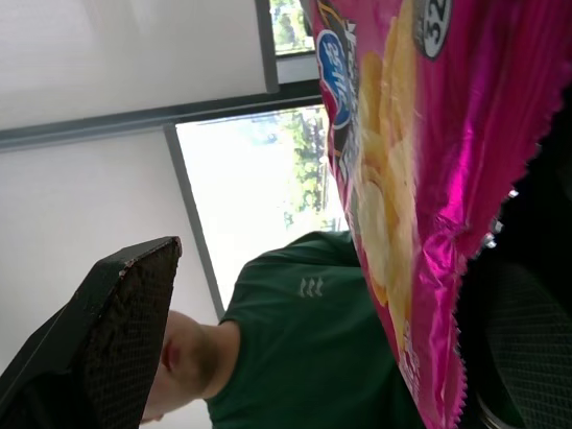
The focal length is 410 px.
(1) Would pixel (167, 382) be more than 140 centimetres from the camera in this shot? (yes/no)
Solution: no
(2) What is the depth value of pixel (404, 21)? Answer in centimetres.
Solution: 8.2 centimetres
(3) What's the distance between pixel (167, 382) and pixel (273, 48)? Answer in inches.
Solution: 28.5 inches
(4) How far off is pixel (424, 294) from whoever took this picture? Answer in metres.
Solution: 0.088 metres
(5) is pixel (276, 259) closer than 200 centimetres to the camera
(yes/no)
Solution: yes
